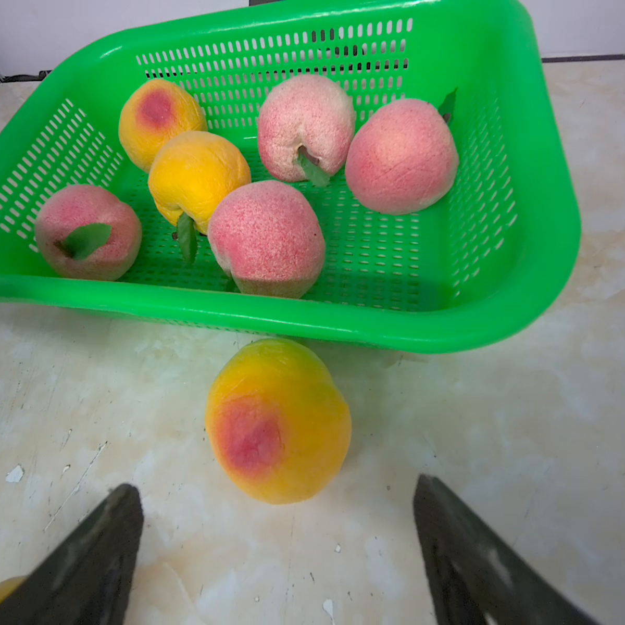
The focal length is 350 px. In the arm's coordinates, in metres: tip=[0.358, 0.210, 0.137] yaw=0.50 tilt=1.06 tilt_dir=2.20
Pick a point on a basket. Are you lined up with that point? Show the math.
Basket: at (546, 244)
Going straight down, the gripper lands at: (325, 527)
Error right in the image ≈ 0.108 m
Error up in the image ≈ 0.091 m
Image right, in the arm's axes = (cos(yaw), sin(yaw)) = (cos(0.50), sin(0.50)) = (0.878, 0.479)
Image up, in the arm's axes = (-sin(yaw), cos(yaw)) = (-0.479, 0.878)
Move = error right * image right + error up * image up = 0.108 * (0.878, 0.479) + 0.091 * (-0.479, 0.878) = (0.051, 0.132) m
New position = tip + move = (0.358, 0.210) + (0.051, 0.132) = (0.409, 0.342) m
Distance to move = sqrt(0.051^2 + 0.132^2) = 0.142 m
Lined up (within 0.02 m)? 0.142 >= 0.02, so no
